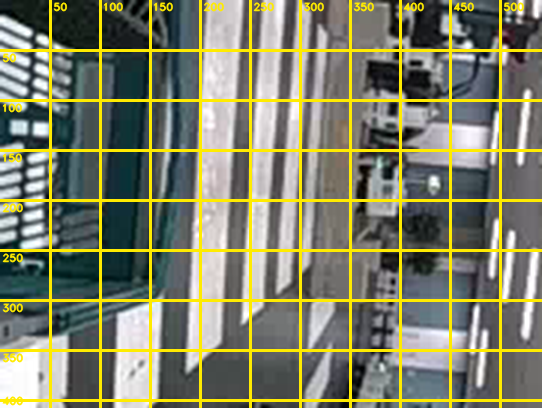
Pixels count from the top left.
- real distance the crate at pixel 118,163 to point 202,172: 2.83 m
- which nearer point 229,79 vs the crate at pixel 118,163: the crate at pixel 118,163
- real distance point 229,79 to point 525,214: 7.04 m
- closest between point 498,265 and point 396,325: point 498,265
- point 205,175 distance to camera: 3.32 m
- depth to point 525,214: 9.26 m
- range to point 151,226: 0.43 m
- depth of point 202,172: 3.25 m
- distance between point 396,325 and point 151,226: 14.60 m
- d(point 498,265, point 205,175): 9.66 m
